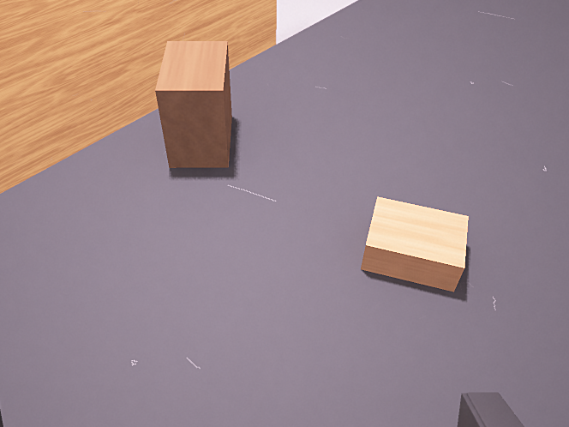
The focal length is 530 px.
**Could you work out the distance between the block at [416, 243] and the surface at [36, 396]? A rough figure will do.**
The segment joining the block at [416, 243] and the surface at [36, 396] has a length of 18 centimetres.

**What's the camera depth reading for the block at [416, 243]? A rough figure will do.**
Relative to the camera, the block at [416, 243] sits at a depth of 26 centimetres.

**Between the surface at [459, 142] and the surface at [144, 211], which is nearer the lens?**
Comparing how far the surface at [144, 211] and the surface at [459, 142] are from the camera, the nearer is the surface at [144, 211].

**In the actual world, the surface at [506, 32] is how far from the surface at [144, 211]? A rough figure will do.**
Taking depth into account, the surface at [506, 32] and the surface at [144, 211] are 34 centimetres apart.

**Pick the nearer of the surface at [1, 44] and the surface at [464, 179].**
Checking the surface at [1, 44] against the surface at [464, 179], the one with less depth is the surface at [464, 179].

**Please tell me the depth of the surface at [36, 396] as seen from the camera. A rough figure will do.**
The distance between the lens and the surface at [36, 396] is 22 centimetres.

